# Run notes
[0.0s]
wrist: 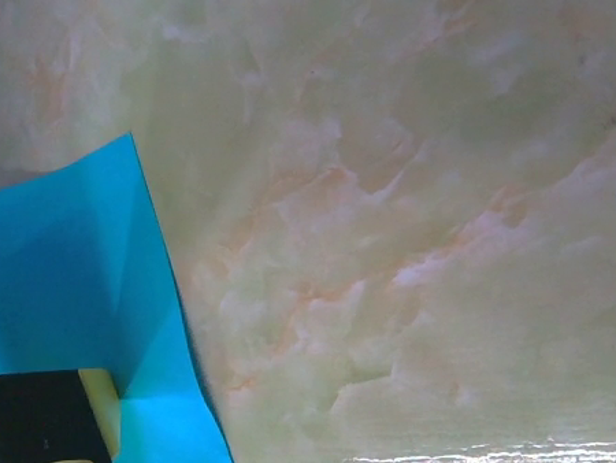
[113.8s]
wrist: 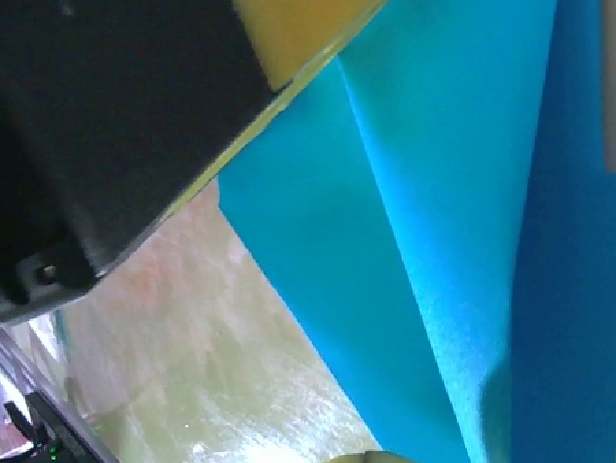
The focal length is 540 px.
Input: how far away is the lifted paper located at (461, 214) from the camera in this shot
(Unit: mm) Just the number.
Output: 92
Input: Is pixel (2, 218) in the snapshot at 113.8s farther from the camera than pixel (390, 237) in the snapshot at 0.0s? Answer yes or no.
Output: no
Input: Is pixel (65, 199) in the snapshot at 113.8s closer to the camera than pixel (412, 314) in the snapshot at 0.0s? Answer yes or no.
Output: yes
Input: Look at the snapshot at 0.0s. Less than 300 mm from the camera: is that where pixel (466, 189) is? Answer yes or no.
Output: yes
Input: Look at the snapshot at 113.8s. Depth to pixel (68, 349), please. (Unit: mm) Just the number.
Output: 346
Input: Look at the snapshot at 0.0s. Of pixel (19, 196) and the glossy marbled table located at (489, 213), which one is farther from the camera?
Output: pixel (19, 196)
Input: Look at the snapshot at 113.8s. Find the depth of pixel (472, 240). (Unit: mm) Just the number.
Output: 91
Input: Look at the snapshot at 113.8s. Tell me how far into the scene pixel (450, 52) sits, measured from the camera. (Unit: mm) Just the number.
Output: 86
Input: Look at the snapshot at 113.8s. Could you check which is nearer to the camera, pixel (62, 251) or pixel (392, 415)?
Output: pixel (62, 251)
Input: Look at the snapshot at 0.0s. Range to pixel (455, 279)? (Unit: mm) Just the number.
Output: 139
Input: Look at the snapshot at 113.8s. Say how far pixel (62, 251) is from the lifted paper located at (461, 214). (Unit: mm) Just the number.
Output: 64
